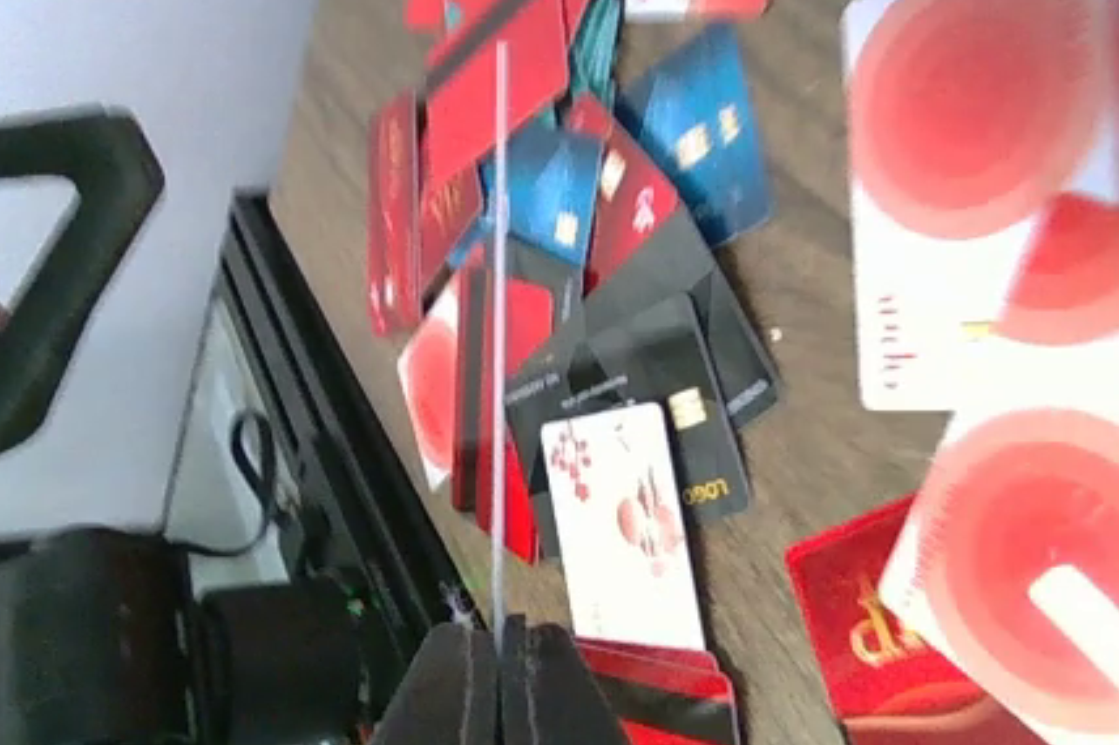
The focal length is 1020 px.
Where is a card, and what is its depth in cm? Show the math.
Location: (628, 571)
Edges: (599, 415), (640, 641)
Apparent size = sqrt((640 - 599)^2 + (641 - 415)^2) = 230 px
Physical size: about 5.9 cm
Depth = focal length * physical size / apparent size = 1020 * 5.9 / 230 = 26.2 cm
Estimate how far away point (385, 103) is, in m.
0.421
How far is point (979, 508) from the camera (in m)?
0.183
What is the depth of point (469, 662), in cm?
8.3
